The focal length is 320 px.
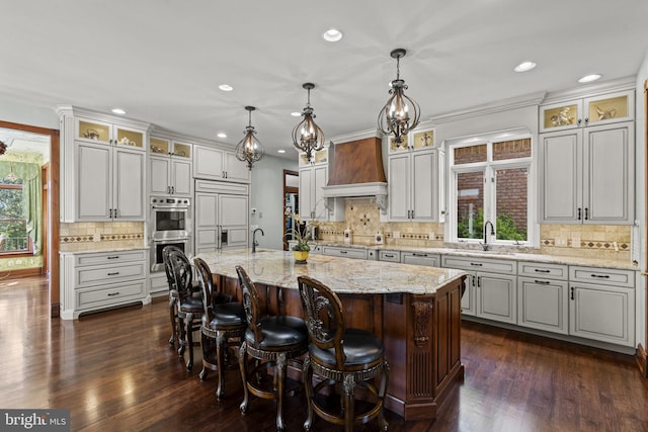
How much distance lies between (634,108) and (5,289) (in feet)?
32.5

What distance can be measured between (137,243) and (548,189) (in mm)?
6058

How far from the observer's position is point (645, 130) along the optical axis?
2.84 meters

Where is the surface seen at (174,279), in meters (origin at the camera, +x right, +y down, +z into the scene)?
(-1.44, 0.62, 3.07)

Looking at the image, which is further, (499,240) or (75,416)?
(499,240)

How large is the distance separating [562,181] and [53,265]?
6834 millimetres

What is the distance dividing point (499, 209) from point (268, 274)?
3.53 metres

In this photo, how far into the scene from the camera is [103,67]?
315cm

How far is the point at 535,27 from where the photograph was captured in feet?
8.13

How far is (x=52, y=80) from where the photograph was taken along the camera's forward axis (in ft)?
11.4

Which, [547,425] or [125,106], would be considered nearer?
[547,425]

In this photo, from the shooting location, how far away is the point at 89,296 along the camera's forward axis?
450 centimetres

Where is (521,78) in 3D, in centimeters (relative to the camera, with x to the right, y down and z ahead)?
(211, -147, 338)

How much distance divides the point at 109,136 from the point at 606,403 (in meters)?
6.40

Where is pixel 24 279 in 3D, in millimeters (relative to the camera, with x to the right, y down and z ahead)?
(-6505, 1387, 6914)

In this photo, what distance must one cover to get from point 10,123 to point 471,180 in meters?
6.43

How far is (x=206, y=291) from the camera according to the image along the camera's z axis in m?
2.56

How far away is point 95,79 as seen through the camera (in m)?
3.44

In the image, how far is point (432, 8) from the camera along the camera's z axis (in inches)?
88.4

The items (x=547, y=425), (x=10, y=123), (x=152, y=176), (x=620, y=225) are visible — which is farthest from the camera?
(x=152, y=176)

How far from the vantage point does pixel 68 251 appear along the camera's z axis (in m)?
4.52

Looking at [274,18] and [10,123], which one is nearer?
[274,18]

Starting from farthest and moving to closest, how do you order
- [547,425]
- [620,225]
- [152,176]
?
[152,176] > [620,225] > [547,425]
